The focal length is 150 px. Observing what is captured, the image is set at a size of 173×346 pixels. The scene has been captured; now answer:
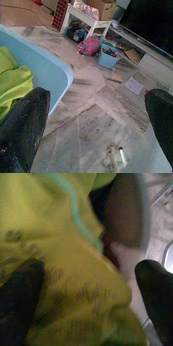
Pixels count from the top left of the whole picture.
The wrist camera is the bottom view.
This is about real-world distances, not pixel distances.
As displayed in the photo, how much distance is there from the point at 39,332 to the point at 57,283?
3.1 cm

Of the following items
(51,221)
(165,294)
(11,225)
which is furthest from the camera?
(51,221)

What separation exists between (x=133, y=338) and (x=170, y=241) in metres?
1.155

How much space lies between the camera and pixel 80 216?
5.81 inches

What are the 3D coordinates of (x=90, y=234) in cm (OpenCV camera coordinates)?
(0.4, -2.7, 15.7)

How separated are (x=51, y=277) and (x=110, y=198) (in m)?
0.162

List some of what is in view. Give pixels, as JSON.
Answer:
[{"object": "pale green hanger-like bar", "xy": [76, 216]}]

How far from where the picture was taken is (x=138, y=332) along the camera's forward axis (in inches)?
3.38

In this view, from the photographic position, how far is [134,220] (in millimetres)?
197

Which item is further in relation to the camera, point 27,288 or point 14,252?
point 14,252

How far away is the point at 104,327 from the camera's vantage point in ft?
0.265

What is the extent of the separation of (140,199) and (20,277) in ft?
0.598

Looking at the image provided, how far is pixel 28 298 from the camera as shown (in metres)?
0.071

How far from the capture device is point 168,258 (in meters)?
1.040

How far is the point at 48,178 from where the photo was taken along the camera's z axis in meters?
0.114

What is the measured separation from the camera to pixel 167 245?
1052 mm

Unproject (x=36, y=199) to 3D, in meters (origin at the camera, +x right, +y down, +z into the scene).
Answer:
(-0.037, -0.045, 0.106)
